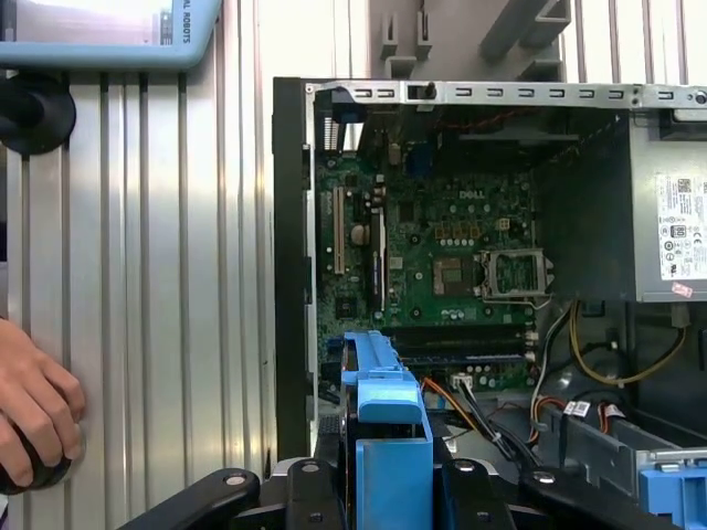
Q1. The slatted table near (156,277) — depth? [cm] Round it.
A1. 45 cm

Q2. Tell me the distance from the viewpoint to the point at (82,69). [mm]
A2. 433 mm

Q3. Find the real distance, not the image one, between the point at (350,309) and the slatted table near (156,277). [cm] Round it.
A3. 20 cm

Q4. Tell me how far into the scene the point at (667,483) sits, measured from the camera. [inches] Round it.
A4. 12 in

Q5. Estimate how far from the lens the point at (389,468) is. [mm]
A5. 118 mm

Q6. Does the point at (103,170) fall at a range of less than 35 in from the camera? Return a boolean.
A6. True

